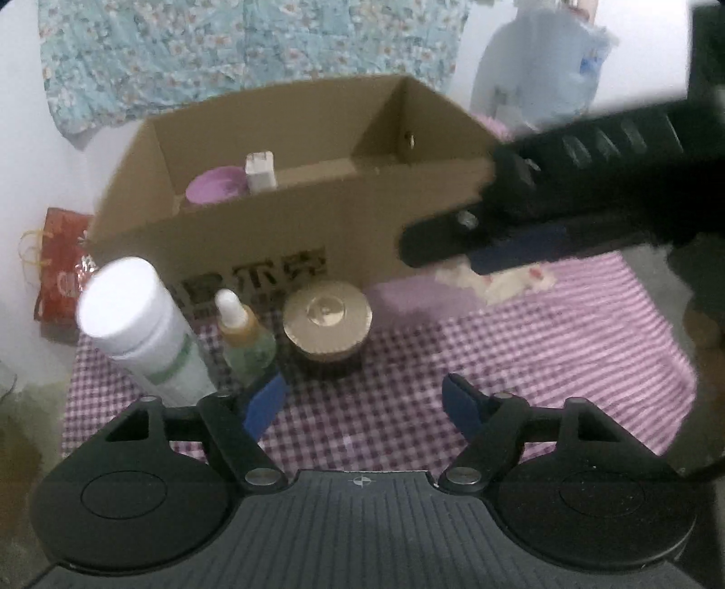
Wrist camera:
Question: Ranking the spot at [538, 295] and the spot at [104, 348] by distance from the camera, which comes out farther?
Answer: The spot at [538, 295]

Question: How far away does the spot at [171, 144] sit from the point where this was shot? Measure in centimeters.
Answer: 30.3 cm

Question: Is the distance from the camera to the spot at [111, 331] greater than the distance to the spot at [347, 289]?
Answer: No

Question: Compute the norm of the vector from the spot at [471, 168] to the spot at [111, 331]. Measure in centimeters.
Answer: 22.8 cm

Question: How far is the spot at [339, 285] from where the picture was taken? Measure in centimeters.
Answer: 22.6 cm

